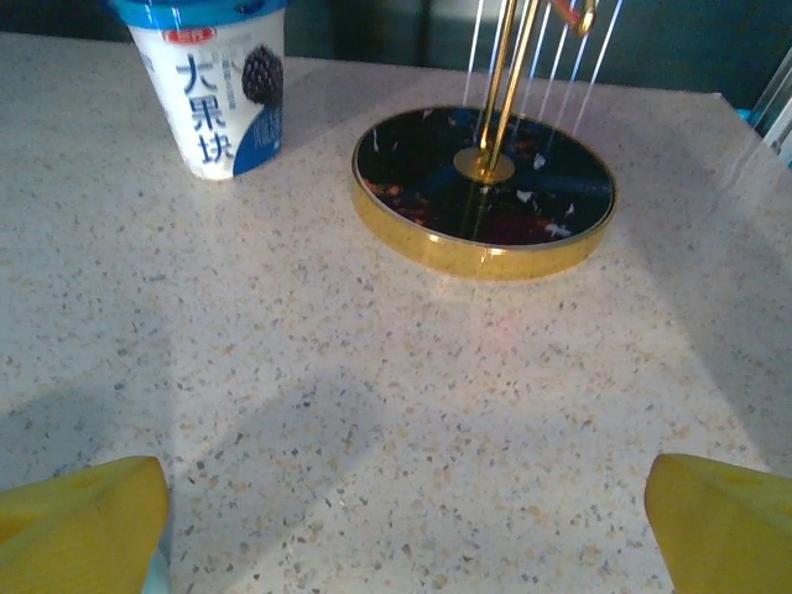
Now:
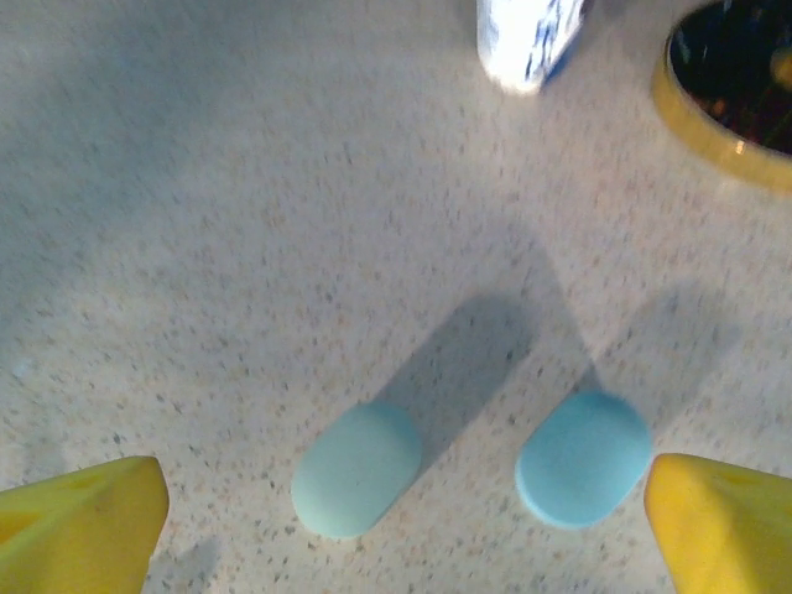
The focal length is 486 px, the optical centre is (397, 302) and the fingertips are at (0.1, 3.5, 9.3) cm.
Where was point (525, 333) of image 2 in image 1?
[95, 440]
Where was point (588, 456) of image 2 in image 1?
out of view
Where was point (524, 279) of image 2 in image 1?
[126, 371]
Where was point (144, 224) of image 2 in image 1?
out of view
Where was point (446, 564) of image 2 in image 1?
out of view
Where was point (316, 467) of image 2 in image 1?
out of view
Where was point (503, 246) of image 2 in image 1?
[116, 333]
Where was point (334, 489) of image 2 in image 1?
out of view
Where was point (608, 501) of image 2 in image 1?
out of view
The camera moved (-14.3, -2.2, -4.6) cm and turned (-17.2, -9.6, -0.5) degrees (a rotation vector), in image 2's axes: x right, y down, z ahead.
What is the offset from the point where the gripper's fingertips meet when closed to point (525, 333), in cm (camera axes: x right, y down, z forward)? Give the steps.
Match in image 1: (95, 440)
Lens distortion: small
Without the rotation = (95, 440) rotated by (17.2, 9.6, 0.5) degrees = (206, 283)
Shift in x = 206 − 525 = -319 px
Pixels from centre = 206 − 397 = -191 px
Depth = (focal length × move right − pixels from centre × move ahead) ÷ shift = (486 × (-14.3) − (-191) × (-4.6)) ÷ (-319) = (-6949.8 − 878.6) ÷ (-319) = -7828.4 ÷ (-319) = 24.5 cm
Right of the camera = (x − centre x) × depth ÷ focal length = (525 − 397) × 24.5 ÷ 486 = 6.5 cm
Down from the camera = (y − centre y) × depth ÷ focal length = (333 − 302) × 24.5 ÷ 486 = 1.6 cm
Offset = (right, down, depth) − fingertips = (6.5, 1.6, 24.5) − (0.1, 3.5, 9.3) = (6.4, -1.9, 15.2) cm
Between the fingers? no
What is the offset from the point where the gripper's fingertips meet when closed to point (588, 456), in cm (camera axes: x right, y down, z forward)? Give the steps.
Match in image 1: out of view, so can't triangulate
Depth by eye ≈ 19.2 cm
Right of the camera = (x − centre x) × depth ÷ focal length = (588 − 397) × 19.2 ÷ 486 = 7.5 cm
Down from the camera = (y − centre y) × depth ÷ focal length = (456 − 302) × 19.2 ÷ 486 = 6.1 cm
Offset = (right, down, depth) − fingertips = (7.5, 6.1, 19.2) − (0.1, 3.5, 9.3) = (7.4, 2.6, 9.9) cm
Between the fingers? no
